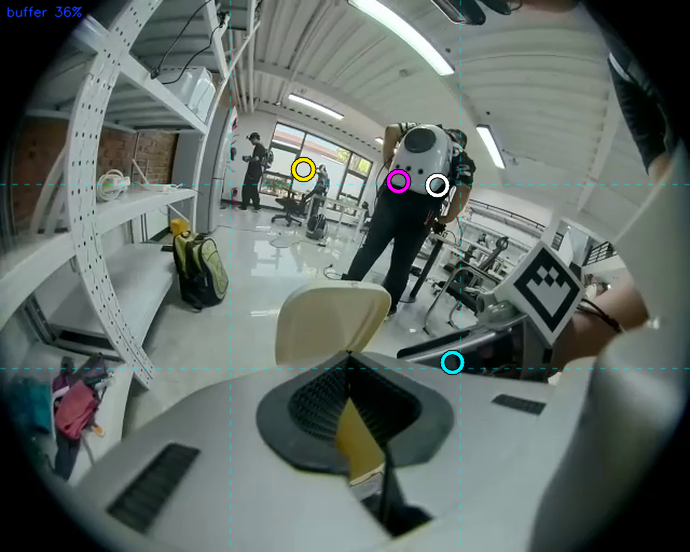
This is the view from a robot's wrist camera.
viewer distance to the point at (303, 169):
4261 millimeters
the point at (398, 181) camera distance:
858 millimeters
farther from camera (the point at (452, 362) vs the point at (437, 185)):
the point at (437, 185)
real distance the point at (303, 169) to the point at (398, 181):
4551 millimeters
